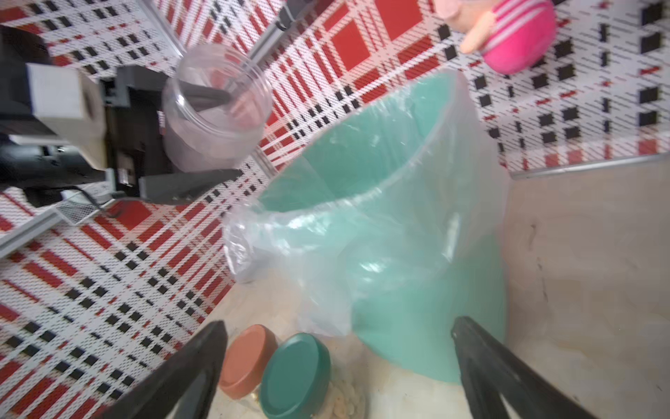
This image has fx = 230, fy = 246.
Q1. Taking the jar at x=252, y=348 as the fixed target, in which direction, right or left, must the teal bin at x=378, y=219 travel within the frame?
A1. left

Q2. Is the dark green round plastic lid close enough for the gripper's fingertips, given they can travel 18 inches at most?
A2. yes

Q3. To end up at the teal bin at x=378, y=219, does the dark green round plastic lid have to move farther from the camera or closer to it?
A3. closer

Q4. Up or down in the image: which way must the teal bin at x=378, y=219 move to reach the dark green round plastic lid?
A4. down

